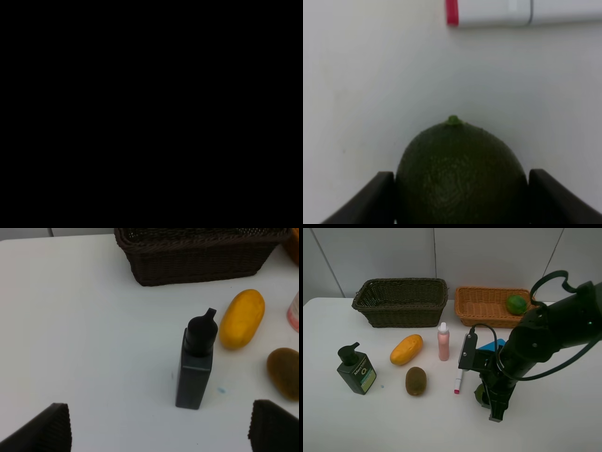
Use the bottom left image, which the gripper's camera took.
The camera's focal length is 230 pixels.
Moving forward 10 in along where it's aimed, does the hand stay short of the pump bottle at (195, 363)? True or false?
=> False
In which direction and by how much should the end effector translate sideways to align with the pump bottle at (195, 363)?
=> Right: 1.9 in
